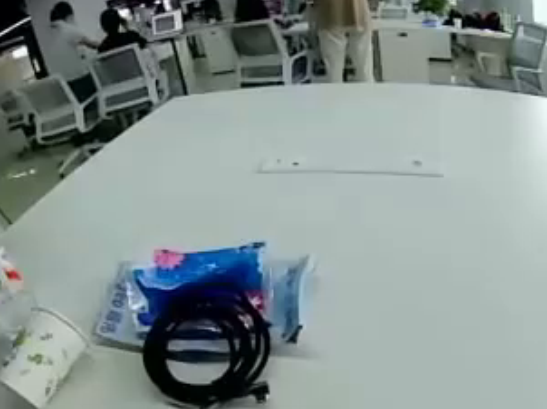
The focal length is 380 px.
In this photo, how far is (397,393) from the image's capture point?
0.838ft

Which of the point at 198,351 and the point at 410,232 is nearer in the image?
the point at 198,351

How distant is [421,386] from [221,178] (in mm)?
447

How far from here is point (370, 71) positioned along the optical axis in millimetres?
2773

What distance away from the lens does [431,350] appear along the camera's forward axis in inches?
11.24

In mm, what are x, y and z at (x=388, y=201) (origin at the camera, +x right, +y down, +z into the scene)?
(154, -7, 496)

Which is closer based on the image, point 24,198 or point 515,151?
point 515,151

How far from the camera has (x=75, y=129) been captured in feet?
9.021

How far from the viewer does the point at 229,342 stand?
29.6cm

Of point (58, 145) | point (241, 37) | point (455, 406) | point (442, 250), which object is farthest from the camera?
point (58, 145)

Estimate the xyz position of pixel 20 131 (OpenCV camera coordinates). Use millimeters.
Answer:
(-3289, -1129, 4258)

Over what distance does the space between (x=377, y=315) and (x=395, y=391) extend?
82 mm

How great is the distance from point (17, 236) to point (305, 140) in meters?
0.554

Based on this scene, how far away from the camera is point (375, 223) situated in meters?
0.454

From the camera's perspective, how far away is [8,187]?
3036 mm

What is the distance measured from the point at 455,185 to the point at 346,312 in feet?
0.981

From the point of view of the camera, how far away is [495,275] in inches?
13.82

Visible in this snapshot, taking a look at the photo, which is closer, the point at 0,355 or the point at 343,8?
the point at 0,355

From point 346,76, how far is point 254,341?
9.298 ft

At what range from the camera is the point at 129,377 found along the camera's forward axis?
29.1 centimetres

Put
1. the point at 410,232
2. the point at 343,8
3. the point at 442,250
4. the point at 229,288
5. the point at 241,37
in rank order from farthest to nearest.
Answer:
the point at 241,37 → the point at 343,8 → the point at 410,232 → the point at 442,250 → the point at 229,288

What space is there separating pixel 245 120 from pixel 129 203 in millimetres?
384

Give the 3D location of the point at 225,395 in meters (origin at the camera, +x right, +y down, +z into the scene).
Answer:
(-0.033, 0.141, 0.256)
